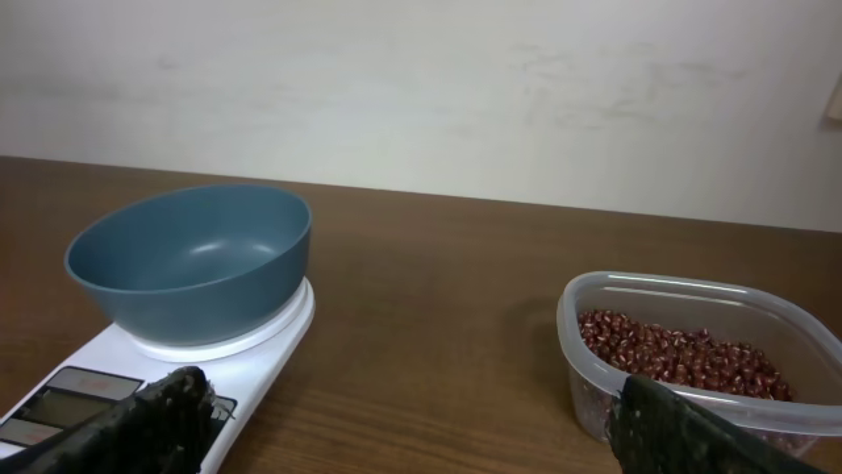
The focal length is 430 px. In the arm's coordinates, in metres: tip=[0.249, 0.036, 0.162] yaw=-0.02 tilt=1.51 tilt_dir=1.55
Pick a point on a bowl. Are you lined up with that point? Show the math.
Bowl: pixel (188, 262)
Going straight down, the gripper lands: below the picture
Gap right in the picture ≈ -0.210 m
Gap up in the picture ≈ 0.261 m
Picture right, in the arm's axes = (cos(yaw), sin(yaw)) = (cos(-0.02), sin(-0.02)) = (1.000, -0.020)
Picture up, in the arm's axes = (-sin(yaw), cos(yaw)) = (0.020, 1.000)
Move = gap right * picture right + gap up * picture up = -0.210 * (1.000, -0.020) + 0.261 * (0.020, 1.000) = (-0.205, 0.265) m
Goal = tip + move = (0.249, 0.036) + (-0.205, 0.265) = (0.044, 0.301) m
Length of the move = sqrt((-0.205)^2 + 0.265^2) = 0.335 m
Lined up (within 0.02 m)? 0.335 >= 0.02, so no
